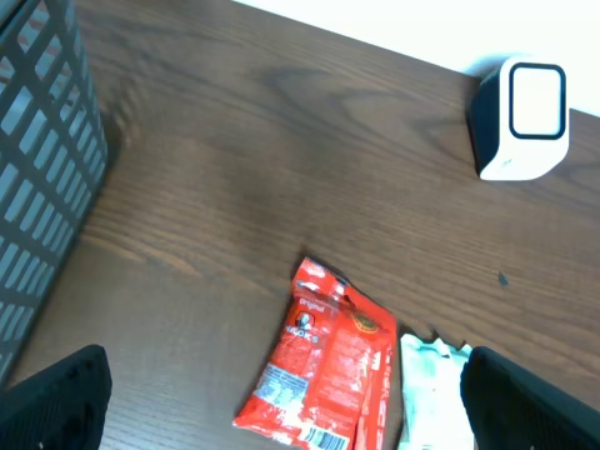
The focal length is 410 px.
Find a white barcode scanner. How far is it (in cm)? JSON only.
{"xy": [518, 116], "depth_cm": 44.5}
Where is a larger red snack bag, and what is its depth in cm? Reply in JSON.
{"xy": [318, 404], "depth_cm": 36.2}
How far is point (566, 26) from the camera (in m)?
0.45
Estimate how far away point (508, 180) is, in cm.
50.2
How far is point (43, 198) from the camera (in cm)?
27.3
